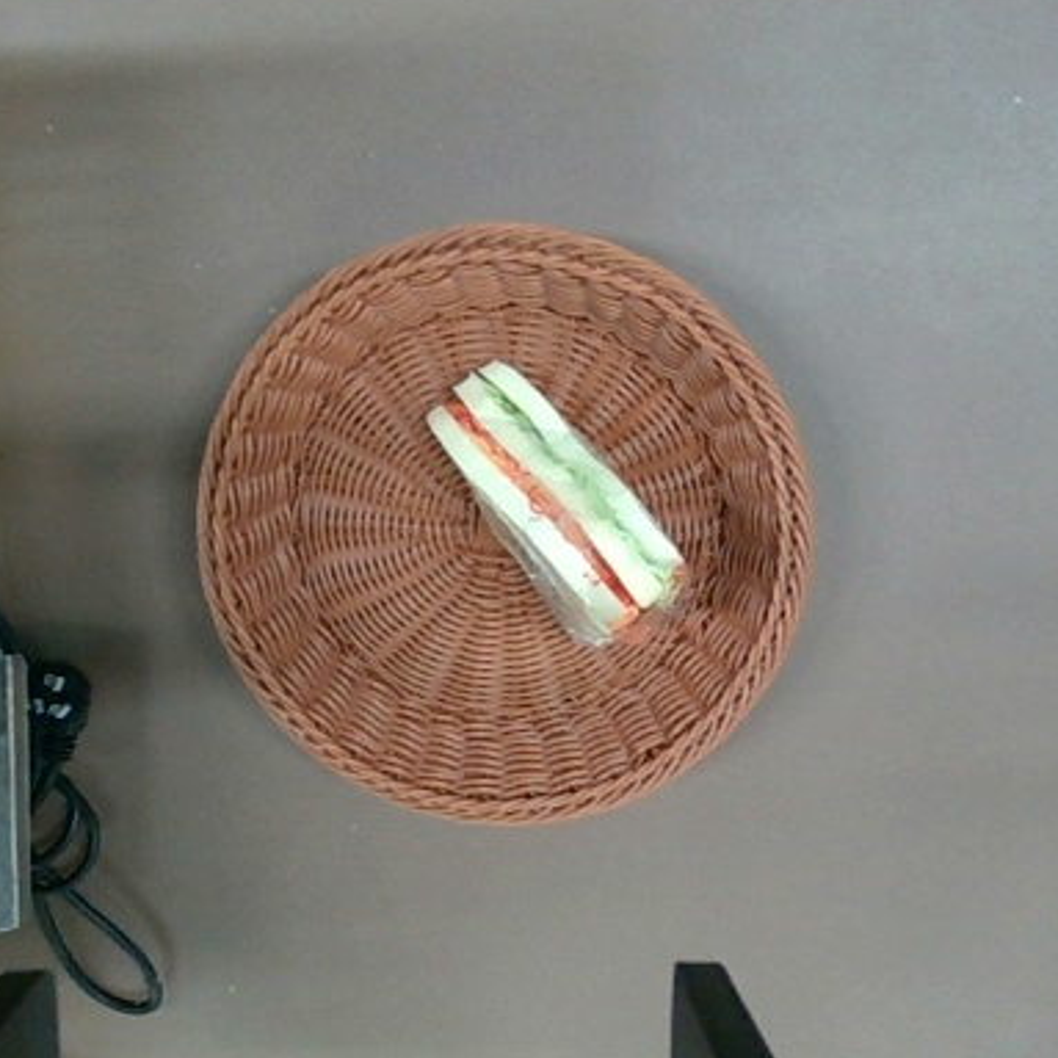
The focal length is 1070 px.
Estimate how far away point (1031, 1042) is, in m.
0.629
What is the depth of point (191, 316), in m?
0.540
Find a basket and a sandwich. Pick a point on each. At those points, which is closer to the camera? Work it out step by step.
Basket: pixel (319, 639), depth: about 56.3 cm
Sandwich: pixel (559, 504), depth: about 46.0 cm
Depths: 46.0 < 56.3
Closer to the camera: sandwich
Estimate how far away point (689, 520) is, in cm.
54.2
